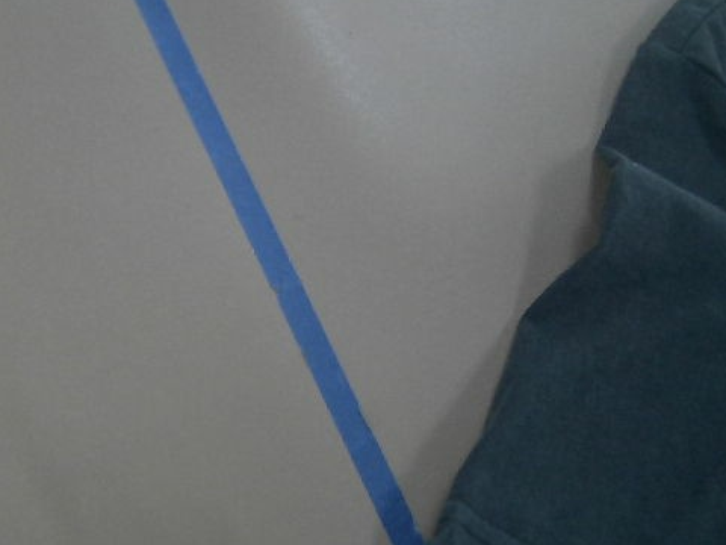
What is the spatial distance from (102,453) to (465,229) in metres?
0.144

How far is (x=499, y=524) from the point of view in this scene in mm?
222

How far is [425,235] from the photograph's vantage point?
0.253 meters

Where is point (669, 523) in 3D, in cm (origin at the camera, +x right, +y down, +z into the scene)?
(10.3, 8.4, 23.8)

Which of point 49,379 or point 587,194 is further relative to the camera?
point 587,194

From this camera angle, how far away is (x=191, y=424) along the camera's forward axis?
0.214 meters

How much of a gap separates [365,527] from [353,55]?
16.9 cm

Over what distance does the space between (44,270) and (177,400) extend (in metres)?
0.060

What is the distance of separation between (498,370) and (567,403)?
2.6 centimetres

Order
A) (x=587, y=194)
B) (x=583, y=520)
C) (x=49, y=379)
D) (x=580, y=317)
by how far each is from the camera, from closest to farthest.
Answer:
1. (x=49, y=379)
2. (x=583, y=520)
3. (x=580, y=317)
4. (x=587, y=194)

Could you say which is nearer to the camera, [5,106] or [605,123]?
[5,106]

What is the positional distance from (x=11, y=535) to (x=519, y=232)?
0.194 meters

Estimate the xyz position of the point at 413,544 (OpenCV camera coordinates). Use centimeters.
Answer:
(1.6, 8.5, 21.8)

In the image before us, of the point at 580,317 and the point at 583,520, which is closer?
the point at 583,520

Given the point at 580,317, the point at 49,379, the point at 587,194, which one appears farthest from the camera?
the point at 587,194

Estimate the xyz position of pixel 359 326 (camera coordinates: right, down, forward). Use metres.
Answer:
(-0.001, 0.018, 0.236)

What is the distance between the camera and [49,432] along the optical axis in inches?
8.05

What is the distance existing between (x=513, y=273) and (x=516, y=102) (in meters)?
0.070

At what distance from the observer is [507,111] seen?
277mm

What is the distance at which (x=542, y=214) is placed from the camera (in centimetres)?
26.7

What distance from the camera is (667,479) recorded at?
24.3 centimetres

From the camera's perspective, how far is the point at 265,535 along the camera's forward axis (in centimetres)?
20.9

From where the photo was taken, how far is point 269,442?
0.714 feet
